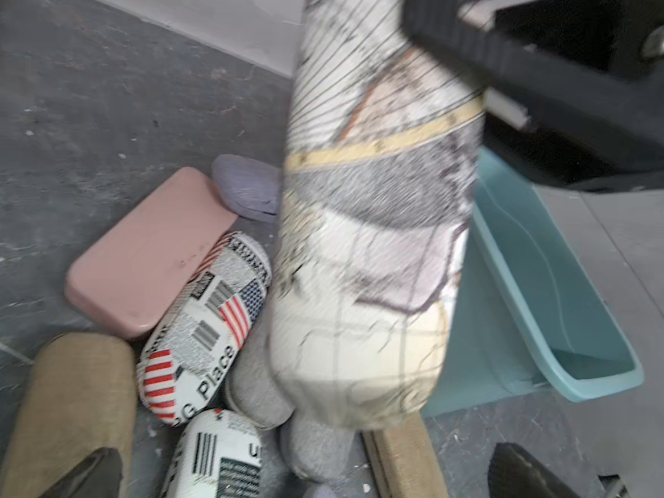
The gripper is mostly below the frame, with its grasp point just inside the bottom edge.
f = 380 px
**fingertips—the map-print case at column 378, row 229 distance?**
Approx. 2.5 inches.

